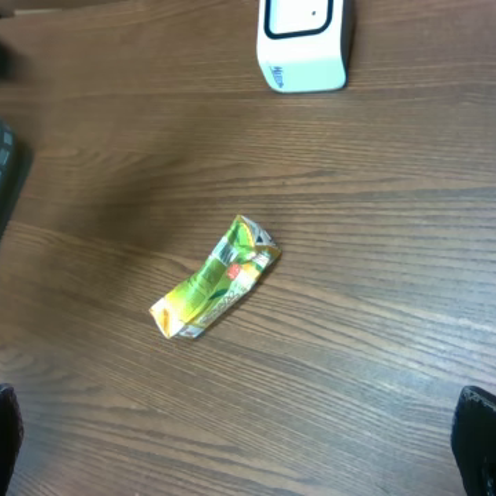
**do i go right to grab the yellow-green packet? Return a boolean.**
False

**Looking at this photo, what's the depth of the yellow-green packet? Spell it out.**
Four hundred eighteen millimetres

